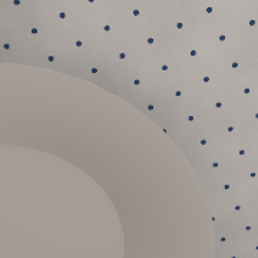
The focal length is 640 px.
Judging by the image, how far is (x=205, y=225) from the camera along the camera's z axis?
0.30 metres

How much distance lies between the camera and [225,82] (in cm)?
29.0

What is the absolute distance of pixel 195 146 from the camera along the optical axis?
30.2 centimetres

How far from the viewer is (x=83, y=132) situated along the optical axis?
284mm

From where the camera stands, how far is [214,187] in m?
0.31
